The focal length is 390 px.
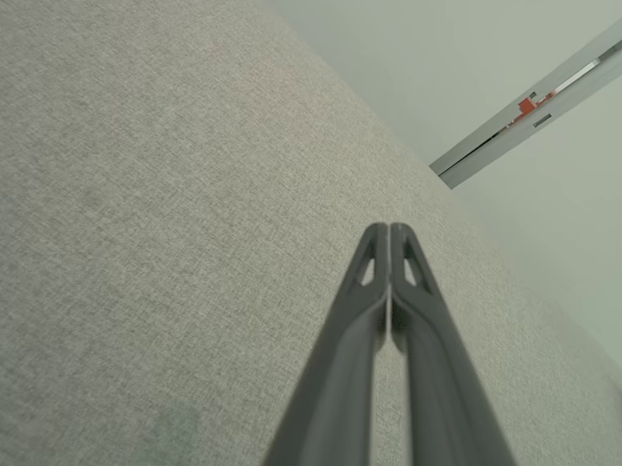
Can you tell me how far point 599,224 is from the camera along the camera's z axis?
2.420 ft

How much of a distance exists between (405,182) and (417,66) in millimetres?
408

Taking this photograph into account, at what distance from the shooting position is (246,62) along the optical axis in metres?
0.31

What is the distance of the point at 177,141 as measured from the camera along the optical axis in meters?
0.23

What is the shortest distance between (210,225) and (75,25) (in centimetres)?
13.7

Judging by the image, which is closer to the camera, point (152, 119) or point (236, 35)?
point (152, 119)

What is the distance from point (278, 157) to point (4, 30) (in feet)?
0.49

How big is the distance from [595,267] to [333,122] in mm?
795

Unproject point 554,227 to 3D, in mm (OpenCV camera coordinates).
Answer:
(529, -10, 775)

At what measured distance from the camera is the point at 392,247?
0.296 ft

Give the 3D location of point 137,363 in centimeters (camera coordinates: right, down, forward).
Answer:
(-6.6, 5.0, 16.4)

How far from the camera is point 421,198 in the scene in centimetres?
37.9

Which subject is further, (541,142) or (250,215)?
(541,142)

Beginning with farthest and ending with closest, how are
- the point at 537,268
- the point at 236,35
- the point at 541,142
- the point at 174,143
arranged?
1. the point at 537,268
2. the point at 541,142
3. the point at 236,35
4. the point at 174,143

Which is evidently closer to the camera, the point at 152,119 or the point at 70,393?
the point at 70,393

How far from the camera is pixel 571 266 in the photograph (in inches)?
32.07

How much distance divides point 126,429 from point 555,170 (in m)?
0.80

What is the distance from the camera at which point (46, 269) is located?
16.1cm

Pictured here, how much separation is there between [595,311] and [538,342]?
0.68 m

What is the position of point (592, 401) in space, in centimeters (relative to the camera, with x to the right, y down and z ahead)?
(31.5, 19.2, 39.4)

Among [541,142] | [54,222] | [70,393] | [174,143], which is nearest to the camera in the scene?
[70,393]

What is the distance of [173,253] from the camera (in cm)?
19.3

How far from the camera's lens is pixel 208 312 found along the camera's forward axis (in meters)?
0.19
